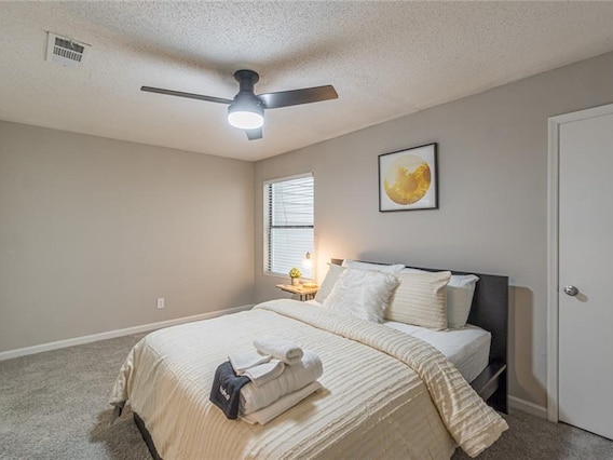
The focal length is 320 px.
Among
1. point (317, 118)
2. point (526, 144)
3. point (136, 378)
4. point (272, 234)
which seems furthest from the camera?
point (272, 234)

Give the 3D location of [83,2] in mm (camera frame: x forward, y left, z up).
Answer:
(1528, 1098, 1116)

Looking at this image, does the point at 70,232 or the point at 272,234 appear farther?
the point at 272,234

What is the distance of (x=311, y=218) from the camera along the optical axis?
4285mm

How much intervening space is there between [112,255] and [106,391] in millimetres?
1722

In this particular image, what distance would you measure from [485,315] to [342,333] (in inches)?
49.3

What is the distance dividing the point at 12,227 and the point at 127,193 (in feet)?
3.78

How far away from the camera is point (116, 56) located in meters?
2.01

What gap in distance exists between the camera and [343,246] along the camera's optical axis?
3.76 meters

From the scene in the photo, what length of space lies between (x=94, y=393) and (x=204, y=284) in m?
2.11

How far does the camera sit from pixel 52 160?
3.35 metres

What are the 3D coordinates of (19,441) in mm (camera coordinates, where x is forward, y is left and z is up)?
(1918, 1788, -1316)

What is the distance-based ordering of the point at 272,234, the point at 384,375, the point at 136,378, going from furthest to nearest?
1. the point at 272,234
2. the point at 136,378
3. the point at 384,375

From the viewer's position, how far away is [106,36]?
1.80 meters

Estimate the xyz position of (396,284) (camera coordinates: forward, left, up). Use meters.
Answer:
(2.62, -0.72, -0.44)

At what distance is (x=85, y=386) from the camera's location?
261cm

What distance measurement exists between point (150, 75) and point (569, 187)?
3001 mm

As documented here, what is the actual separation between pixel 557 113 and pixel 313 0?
6.18 feet

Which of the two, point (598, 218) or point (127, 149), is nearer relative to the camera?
point (598, 218)

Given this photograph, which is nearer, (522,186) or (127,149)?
(522,186)

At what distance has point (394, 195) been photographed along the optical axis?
10.6ft

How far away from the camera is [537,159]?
2.39m

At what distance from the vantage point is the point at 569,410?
226cm
